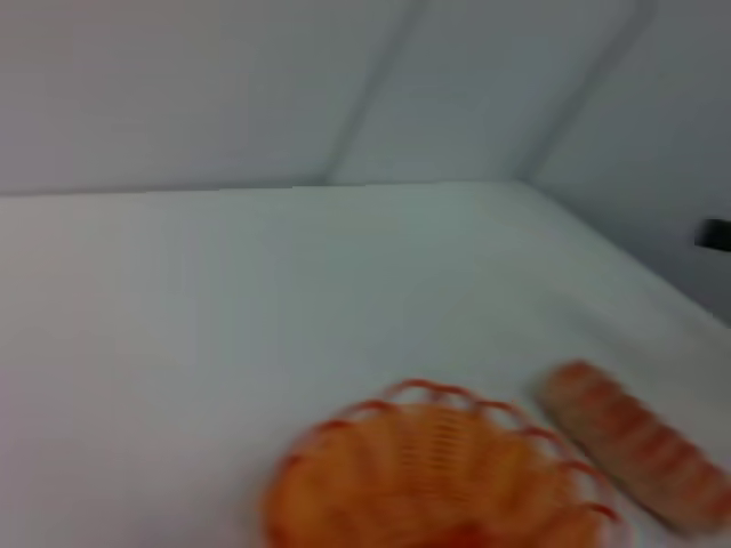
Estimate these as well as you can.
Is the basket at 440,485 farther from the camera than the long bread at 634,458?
no
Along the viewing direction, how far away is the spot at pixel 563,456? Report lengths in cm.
43.5
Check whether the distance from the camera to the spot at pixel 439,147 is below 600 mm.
no
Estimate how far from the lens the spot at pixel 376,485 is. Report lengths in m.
0.329
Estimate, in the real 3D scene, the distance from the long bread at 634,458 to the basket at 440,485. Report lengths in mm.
140
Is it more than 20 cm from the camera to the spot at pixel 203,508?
yes
